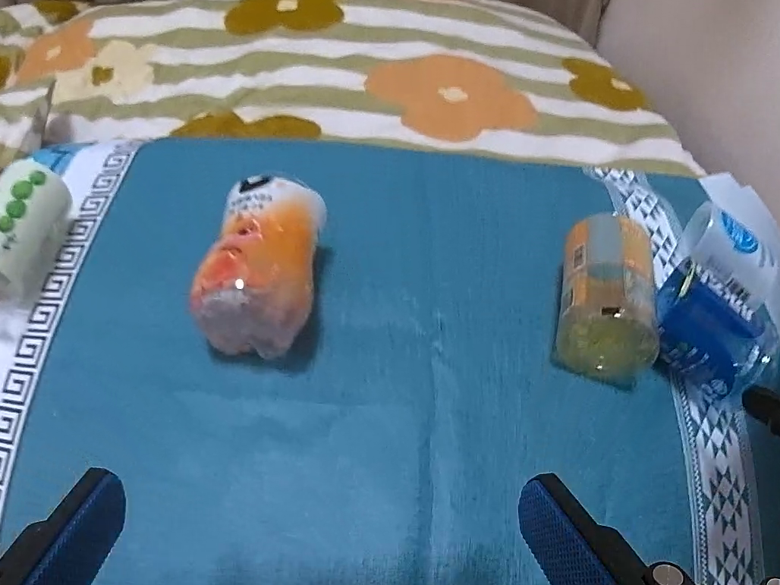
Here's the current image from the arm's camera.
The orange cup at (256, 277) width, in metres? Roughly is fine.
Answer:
Somewhere near 0.05 m.
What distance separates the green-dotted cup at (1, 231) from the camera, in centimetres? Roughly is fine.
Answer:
Maybe 23 cm.
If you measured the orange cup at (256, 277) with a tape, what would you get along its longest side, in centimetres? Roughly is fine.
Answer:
It's 9 cm long.
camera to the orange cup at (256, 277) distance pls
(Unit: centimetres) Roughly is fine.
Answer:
It's roughly 21 cm from the lens.
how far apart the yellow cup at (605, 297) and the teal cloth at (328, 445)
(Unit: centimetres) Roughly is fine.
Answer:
Best guess: 16 cm.
